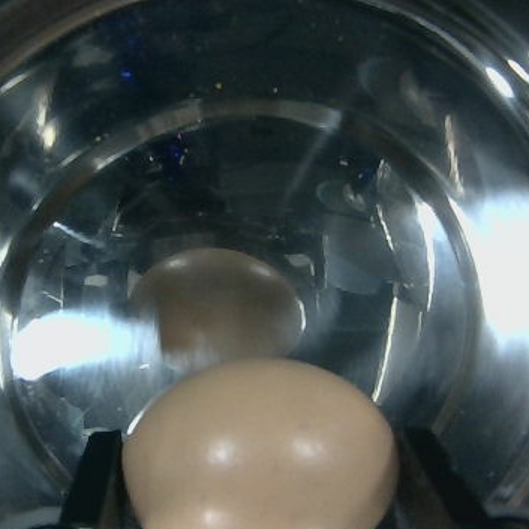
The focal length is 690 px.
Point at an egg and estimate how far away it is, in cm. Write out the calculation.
Position in the image: (261, 466)
Endpoints: (123, 466), (397, 466)
Span in the image = 397 - 123 = 274 px
Actual span ≈ 5.4 cm
Depth = focal length × actual span / span in the image = 690 × 5.4 / 274 = 13.6 cm
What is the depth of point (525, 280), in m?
0.196
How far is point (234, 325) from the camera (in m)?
0.185
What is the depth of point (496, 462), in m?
0.208
